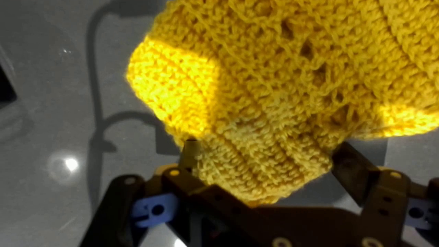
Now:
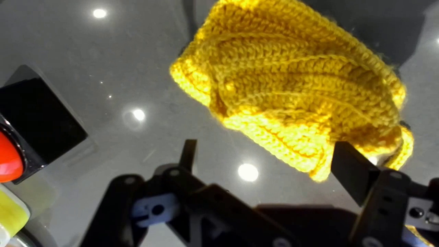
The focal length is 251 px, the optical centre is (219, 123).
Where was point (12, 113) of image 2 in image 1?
out of view
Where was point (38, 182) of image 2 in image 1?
out of view
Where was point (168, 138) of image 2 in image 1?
hidden
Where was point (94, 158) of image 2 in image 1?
[20, 147]
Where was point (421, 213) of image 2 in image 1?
on the gripper
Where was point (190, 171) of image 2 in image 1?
on the gripper
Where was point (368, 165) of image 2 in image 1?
on the gripper
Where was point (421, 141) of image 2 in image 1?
out of view
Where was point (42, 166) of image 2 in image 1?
out of view
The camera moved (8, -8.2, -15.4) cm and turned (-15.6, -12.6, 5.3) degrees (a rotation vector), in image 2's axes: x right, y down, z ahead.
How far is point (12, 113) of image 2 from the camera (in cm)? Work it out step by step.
In image 1: out of view, so can't triangulate
Depth by eye ≈ 29.8 cm
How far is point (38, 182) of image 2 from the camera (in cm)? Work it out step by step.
In image 1: out of view, so can't triangulate
Depth by eye ≈ 47.3 cm
